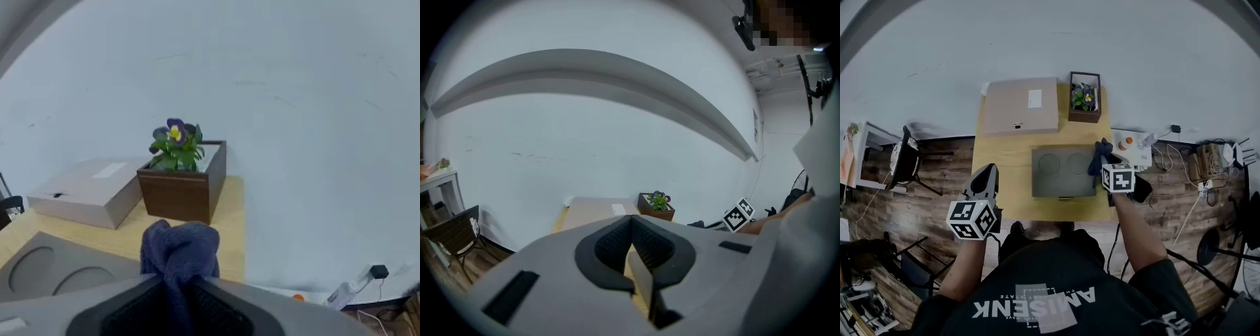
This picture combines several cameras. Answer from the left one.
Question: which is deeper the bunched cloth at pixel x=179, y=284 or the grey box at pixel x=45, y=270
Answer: grey box

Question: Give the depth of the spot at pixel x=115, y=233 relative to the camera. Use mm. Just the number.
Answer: 243

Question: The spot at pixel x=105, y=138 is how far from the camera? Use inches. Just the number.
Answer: 18.1

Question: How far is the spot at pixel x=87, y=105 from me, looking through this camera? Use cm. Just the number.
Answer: 42.6

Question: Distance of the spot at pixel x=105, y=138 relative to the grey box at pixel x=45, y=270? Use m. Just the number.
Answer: 0.439

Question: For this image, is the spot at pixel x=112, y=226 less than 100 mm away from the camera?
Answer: nope

